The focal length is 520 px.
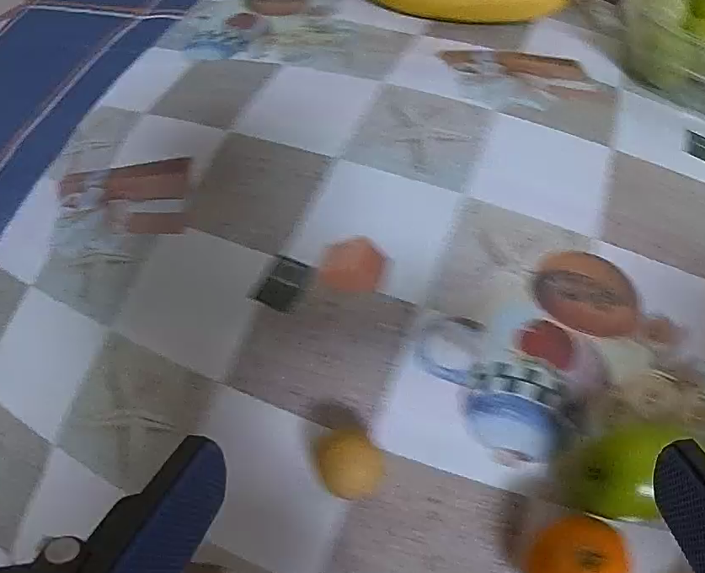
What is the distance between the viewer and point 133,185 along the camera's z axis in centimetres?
26.4

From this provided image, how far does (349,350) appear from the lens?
0.690 feet

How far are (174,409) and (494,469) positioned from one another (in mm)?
132

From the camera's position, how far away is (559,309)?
20.9cm

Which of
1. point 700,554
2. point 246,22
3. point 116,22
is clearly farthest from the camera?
point 116,22

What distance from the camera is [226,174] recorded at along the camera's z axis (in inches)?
10.21

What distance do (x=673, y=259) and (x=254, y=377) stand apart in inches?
7.86

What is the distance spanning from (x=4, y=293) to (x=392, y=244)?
216 mm

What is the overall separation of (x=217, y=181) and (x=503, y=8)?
20.8 cm

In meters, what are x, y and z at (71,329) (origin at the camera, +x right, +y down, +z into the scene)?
(-0.140, 0.021, 0.228)

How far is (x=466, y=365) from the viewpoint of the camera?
20.2cm

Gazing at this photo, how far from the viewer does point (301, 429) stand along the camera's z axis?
19.7 centimetres

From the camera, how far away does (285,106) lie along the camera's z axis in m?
0.28

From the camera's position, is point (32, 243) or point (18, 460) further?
point (32, 243)

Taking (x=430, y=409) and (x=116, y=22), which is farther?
(x=116, y=22)

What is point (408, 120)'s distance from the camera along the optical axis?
26.5 centimetres

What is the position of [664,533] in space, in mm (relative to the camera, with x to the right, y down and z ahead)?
(119, 99, 160)

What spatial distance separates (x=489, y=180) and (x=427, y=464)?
137 mm

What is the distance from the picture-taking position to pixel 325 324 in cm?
21.6

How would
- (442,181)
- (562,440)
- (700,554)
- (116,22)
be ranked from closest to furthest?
(700,554) → (562,440) → (442,181) → (116,22)

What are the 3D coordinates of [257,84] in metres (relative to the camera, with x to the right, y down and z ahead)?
(-0.060, -0.119, 0.290)

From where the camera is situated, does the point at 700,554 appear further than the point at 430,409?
No

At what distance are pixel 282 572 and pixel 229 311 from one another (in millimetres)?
111
